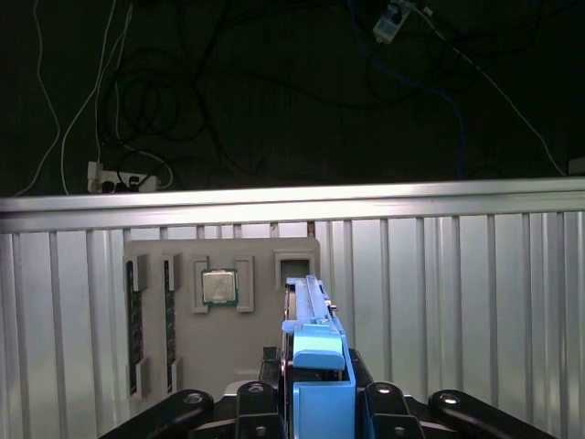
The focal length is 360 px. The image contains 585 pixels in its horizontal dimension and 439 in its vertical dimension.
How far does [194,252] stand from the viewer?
381 mm

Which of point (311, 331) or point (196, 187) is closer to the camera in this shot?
point (311, 331)

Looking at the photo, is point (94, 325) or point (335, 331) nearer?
point (335, 331)

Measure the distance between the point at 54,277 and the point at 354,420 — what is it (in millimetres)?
393

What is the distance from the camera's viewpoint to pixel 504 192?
396 millimetres

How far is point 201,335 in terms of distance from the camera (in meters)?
0.384

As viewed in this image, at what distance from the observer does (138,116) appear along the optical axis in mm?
1222

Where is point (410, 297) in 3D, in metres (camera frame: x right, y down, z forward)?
(0.131, 0.081, 0.399)

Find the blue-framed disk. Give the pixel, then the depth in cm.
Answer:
(320, 352), 12.5 cm

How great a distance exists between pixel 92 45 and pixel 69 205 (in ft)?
3.642

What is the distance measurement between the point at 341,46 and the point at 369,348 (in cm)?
111.6

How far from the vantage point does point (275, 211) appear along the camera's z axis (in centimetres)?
39.3

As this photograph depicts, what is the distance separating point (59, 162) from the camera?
4.006 ft

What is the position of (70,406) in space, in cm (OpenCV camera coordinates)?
(-24.4, 20.1, 39.3)

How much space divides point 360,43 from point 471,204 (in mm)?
1022

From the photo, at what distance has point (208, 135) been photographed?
48.23 inches

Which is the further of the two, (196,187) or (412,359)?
(196,187)

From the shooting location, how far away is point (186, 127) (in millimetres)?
1224
